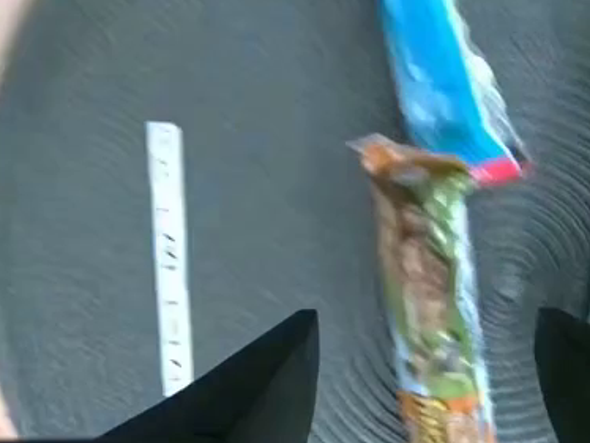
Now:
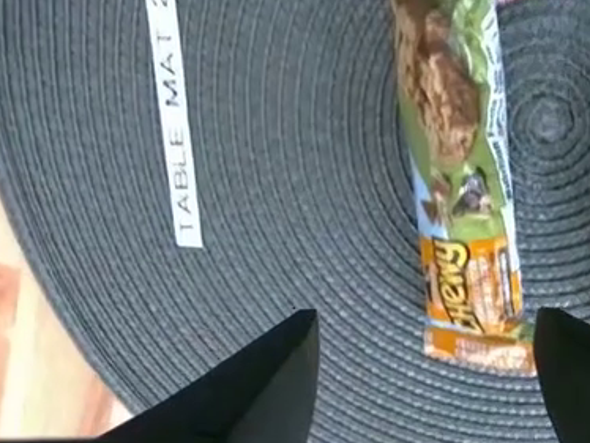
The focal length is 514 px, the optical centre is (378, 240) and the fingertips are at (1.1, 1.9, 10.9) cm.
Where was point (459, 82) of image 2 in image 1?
[434, 260]
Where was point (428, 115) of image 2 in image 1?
[407, 289]
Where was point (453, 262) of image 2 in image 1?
[432, 416]
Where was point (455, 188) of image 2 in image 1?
[433, 351]
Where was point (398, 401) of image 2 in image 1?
out of view
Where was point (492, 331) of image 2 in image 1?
out of view
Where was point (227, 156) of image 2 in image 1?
[223, 315]
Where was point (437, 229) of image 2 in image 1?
[418, 386]
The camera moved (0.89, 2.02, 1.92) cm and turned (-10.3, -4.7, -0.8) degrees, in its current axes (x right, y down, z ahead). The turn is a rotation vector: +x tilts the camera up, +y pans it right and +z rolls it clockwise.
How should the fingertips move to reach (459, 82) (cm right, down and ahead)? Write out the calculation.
Same point in image 1: (434, 260)
Lens distortion: small
Without the rotation = (434, 260) rotated by (10.3, 4.7, 0.8) degrees = (478, 168)
Shift in y = 168 - 82 = 86 px
Pixels from centre = 168 - 240 = -72 px
Depth = (focal length · move down - pixels from centre · move ahead) / shift = (514 · 2.02 - (-72) · 1.92) / 86 = (1038.28 - (-138.24)) / 86 = 1176.52 / 86 = 13.7 cm
Right of the camera = (x - centre x) · depth / focal length = (459 - 378) · 13.7 / 514 = 2.2 cm
Down from the camera = (y - centre y) · depth / focal length = (82 - 240) · 13.7 / 514 = -4.2 cm
Offset = (right, down, depth) - fingertips = (2.2, -4.2, 13.7) - (1.1, 1.9, 10.9) = (1.1, -6.1, 2.8) cm
Between the fingers? no
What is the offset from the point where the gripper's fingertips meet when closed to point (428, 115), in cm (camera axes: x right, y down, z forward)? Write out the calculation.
Same point in image 1: (407, 289)
Lens distortion: small
Without the rotation = (407, 289) rotated by (10.3, 4.7, 0.8) degrees = (450, 197)
Shift in y = 197 - 115 = 82 px
Pixels from centre = 197 - 240 = -43 px
Depth = (focal length · move down - pixels from centre · move ahead) / shift = (514 · 2.02 - (-43) · 1.92) / 82 = (1038.28 - (-82.56)) / 82 = 1120.84 / 82 = 13.7 cm
Right of the camera = (x - centre x) · depth / focal length = (428 - 378) · 13.7 / 514 = 1.3 cm
Down from the camera = (y - centre y) · depth / focal length = (115 - 240) · 13.7 / 514 = -3.3 cm
Offset = (right, down, depth) - fingertips = (1.3, -3.3, 13.7) - (1.1, 1.9, 10.9) = (0.2, -5.2, 2.8) cm
Between the fingers? no
